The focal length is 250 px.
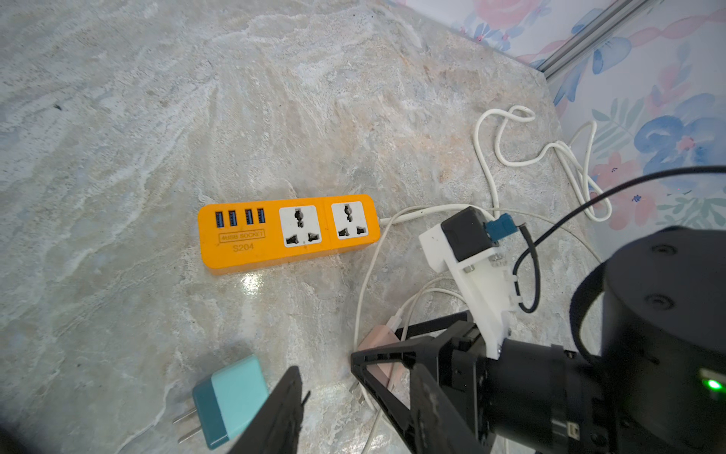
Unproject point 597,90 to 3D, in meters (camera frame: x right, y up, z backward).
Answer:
(0.514, 0.282, -0.543)

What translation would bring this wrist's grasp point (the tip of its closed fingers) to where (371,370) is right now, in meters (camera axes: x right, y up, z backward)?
(0.011, -0.058, -0.117)

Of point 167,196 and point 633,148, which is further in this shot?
point 633,148

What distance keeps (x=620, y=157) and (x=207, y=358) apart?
0.76m

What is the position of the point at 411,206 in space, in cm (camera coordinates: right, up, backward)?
(6.9, 3.0, -32.7)

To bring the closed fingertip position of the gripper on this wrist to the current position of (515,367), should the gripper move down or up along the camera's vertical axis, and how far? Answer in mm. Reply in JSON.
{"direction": "down", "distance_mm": 28}

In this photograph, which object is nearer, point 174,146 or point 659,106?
point 174,146

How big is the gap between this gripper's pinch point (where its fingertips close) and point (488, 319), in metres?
0.12

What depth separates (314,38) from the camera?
0.33 m

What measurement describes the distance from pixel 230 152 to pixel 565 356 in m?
0.31

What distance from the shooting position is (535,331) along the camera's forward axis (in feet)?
1.19

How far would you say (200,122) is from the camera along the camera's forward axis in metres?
0.24

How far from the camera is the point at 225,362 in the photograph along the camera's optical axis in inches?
8.08

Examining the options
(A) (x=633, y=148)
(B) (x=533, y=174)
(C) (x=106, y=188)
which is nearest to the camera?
(C) (x=106, y=188)

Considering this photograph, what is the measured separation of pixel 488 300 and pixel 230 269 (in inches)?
7.79

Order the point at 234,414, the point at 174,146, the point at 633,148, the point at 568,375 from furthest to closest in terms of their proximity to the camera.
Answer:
the point at 633,148
the point at 174,146
the point at 234,414
the point at 568,375

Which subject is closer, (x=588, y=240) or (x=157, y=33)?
(x=157, y=33)

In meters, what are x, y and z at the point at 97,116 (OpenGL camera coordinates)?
(-0.217, 0.090, -0.212)

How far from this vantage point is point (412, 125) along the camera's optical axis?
0.37m

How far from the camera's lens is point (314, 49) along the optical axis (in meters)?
0.33

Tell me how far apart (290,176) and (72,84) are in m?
0.18

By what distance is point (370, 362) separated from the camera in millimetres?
198

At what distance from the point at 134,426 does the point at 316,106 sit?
0.32 meters

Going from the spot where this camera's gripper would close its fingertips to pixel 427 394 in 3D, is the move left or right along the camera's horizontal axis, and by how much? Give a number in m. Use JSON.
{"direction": "right", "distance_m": 0.021}

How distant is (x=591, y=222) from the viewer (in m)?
0.51

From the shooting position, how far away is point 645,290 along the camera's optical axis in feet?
0.31

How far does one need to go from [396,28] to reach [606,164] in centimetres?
50.6
